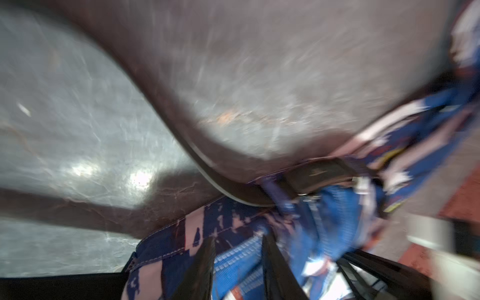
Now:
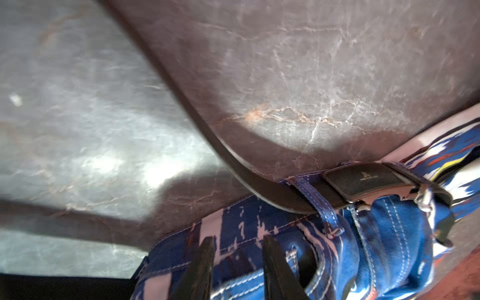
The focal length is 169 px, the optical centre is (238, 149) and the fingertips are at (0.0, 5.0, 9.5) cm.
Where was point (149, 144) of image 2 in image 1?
[138, 144]
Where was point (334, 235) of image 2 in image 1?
[291, 220]
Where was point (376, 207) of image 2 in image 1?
[328, 193]
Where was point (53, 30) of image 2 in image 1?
[57, 54]
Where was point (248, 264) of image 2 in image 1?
[226, 245]
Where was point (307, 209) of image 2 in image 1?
[269, 203]
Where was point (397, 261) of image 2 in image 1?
[342, 233]
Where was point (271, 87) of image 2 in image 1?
[237, 96]
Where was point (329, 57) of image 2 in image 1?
[282, 72]
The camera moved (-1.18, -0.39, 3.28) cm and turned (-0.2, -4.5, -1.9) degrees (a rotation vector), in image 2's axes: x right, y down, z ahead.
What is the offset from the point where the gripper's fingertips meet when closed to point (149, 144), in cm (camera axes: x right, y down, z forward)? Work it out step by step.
In image 1: (138, 144)
Lens distortion: small
Without the rotation = (138, 144) rotated by (0.2, 4.5, 1.9) degrees = (155, 141)
Parallax in x = 155 - 149 = 6 px, too small to triangulate
Depth by eye ~ 12.2 cm
Right of the camera = (x - centre x) * depth / focal length = (149 - 238) * 12.2 / 169 = -6.4 cm
Down from the camera = (y - centre y) * depth / focal length = (144 - 149) * 12.2 / 169 = -0.4 cm
From the fingertips = (right, down, depth) - fingertips = (-6.4, -0.4, 12.2) - (0.0, 5.0, 9.5) = (-6.4, -5.4, 2.7) cm
Between the fingers? no
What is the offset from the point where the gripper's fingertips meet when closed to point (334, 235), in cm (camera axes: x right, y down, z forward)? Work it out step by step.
In image 1: (291, 220)
Lens distortion: small
Without the rotation = (291, 220) rotated by (0.2, 4.5, 1.9) degrees = (303, 223)
Parallax in x = 303 - 334 = -31 px
Pixels from centre = 303 - 238 = 65 px
Depth = (focal length * move right - pixels from centre * move ahead) / parallax = (169 * (-1.18) - 65 * 3.28) / (-31) = (-199.42 - 213.2) / (-31) = -412.62 / (-31) = 13.3 cm
Right of the camera ~ 7.6 cm
Down from the camera ~ 6.4 cm
From the fingertips = (right, down, depth) - fingertips = (7.6, 6.4, 13.3) - (0.0, 5.0, 9.5) = (7.6, 1.4, 3.8) cm
Between the fingers? no
